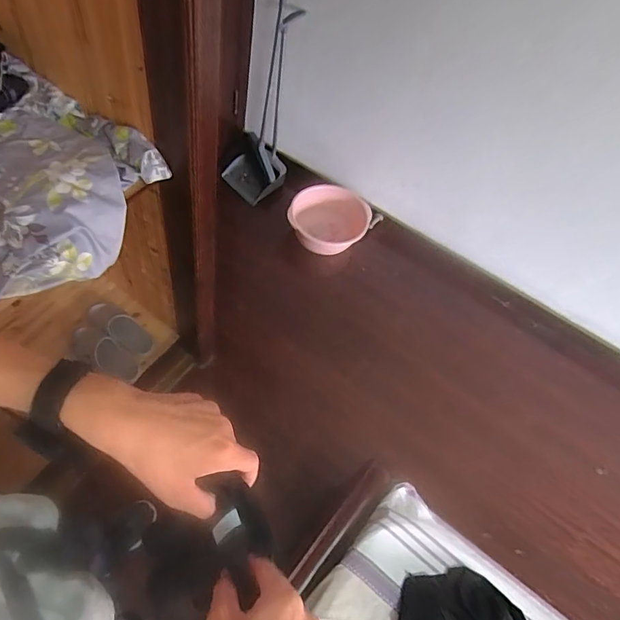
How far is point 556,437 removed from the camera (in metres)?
1.66

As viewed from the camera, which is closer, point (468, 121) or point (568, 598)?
point (568, 598)

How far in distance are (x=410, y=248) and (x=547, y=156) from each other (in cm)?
53.5

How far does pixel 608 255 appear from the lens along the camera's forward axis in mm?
1788

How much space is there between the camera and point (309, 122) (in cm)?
189.2

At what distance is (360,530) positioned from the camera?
1.07 m

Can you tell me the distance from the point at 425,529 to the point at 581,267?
119.7 cm

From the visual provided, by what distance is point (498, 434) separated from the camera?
5.226ft

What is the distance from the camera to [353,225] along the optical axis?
75.48 inches

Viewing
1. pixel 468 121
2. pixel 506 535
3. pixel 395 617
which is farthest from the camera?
pixel 468 121

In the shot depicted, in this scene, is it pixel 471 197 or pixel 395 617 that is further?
pixel 471 197

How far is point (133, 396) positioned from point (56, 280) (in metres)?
0.52

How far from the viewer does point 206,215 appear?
924mm

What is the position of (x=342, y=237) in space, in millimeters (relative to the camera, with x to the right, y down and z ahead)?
(102, -294, 1923)

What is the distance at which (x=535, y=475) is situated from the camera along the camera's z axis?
60.13 inches

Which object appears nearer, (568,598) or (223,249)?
(568,598)

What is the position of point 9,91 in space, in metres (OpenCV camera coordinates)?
(-0.636, -0.462, 0.860)

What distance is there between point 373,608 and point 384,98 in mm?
1679

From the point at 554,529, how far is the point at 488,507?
0.18m

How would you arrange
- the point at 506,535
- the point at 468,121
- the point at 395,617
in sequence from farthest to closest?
1. the point at 468,121
2. the point at 506,535
3. the point at 395,617

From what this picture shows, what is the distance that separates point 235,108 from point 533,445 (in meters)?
1.70

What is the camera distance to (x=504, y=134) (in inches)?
70.96

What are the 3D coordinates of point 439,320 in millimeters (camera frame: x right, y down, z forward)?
(460, 41, 1878)
